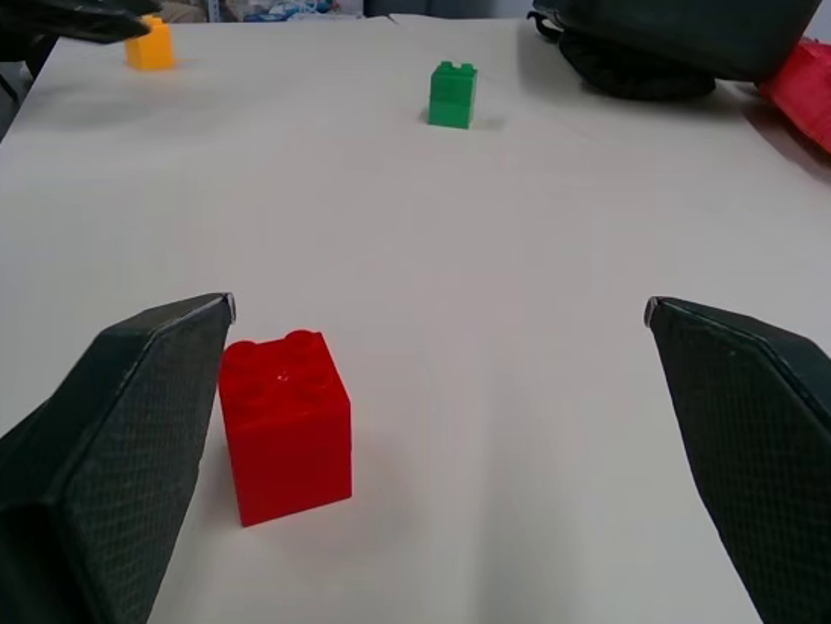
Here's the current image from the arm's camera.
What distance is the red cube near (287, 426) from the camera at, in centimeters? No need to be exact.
15 centimeters
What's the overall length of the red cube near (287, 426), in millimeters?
48 millimeters
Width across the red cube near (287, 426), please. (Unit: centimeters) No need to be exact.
3 centimeters
